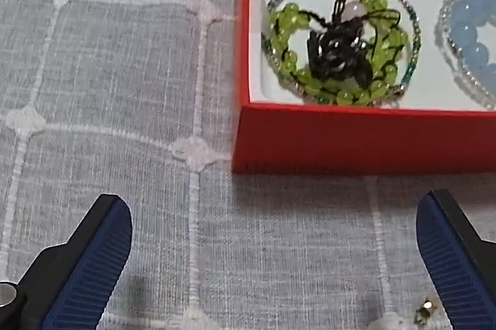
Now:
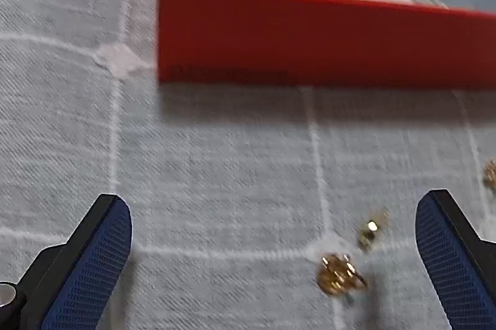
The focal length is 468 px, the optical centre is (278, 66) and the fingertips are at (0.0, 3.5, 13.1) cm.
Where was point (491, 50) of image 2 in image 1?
out of view
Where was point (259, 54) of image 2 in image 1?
[329, 154]
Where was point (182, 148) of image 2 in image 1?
[256, 237]
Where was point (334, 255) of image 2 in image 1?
out of view
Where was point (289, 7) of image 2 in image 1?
[362, 122]
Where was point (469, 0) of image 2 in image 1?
out of view
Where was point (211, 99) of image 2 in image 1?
[282, 190]
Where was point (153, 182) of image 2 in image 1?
[230, 269]
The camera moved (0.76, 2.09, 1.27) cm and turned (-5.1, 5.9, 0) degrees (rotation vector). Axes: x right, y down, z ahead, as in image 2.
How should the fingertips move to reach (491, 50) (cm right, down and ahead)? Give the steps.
Match in image 1: out of view, so can't triangulate
Estimated depth ≈ 16.6 cm
Right of the camera ≈ 8.2 cm
Down from the camera ≈ -0.6 cm
From the fingertips = (right, down, depth) − fingertips = (8.2, -0.6, 16.6) − (0.0, 3.5, 13.1) = (8.2, -4.1, 3.5) cm
Is that point where the fingertips would close? no
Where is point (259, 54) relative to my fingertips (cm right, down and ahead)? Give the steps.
Match in image 1: (329, 154)
Lens distortion: small
With the camera's turn undone = (329, 154) rotated by (5.1, -5.9, 0) degrees = (280, 111)
Parallax in y = 111 − 54 = 57 px
Pixels from centre = 111 − 66 = 45 px
Depth = (focal length × move down − pixels from centre × move ahead) ÷ parallax = (468 × 2.09 − 45 × 1.27) ÷ 57 = (978.12 − 57.15) ÷ 57 = 920.97 ÷ 57 = 16.2 cm
Right of the camera = (x − centre x) × depth ÷ focal length = (259 − 278) × 16.2 ÷ 468 = -0.7 cm
Down from the camera = (y − centre y) × depth ÷ focal length = (54 − 66) × 16.2 ÷ 468 = -0.4 cm
From the fingertips = (right, down, depth) − fingertips = (-0.7, -0.4, 16.2) − (0.0, 3.5, 13.1) = (-0.7, -3.9, 3.1) cm
Is that point where the fingertips would close? no
